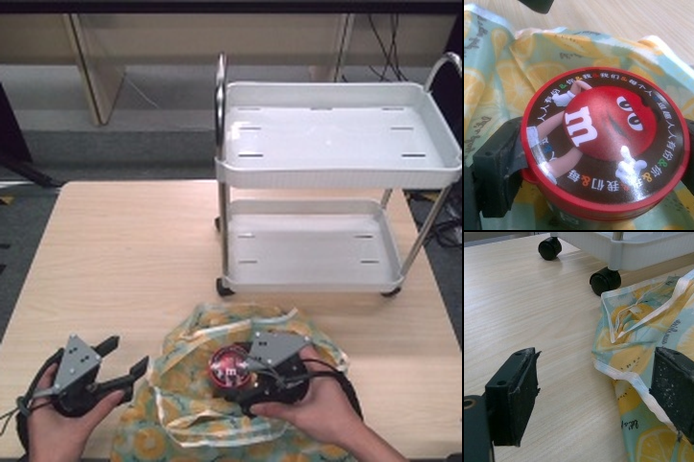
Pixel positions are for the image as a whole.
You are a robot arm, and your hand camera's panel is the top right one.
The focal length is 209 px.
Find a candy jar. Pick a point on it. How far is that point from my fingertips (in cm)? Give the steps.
Where the fingertips would meet: at (596, 126), depth ≈ 11.2 cm
Candy jar: at (606, 144), depth ≈ 7.5 cm
Ahead = object depth − fingertip depth = 7.5 − 11.2 = -3.7 cm
Right of the fingertips ≈ 0.1 cm
Down from the fingertips ≈ 0.4 cm
Straight-line distance = √(ahead² + right² + down²) = √((-3.7)² + 0.1² + 0.4²) = 3.7 cm
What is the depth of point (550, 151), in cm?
7.4
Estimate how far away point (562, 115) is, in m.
0.082
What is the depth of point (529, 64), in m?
0.172
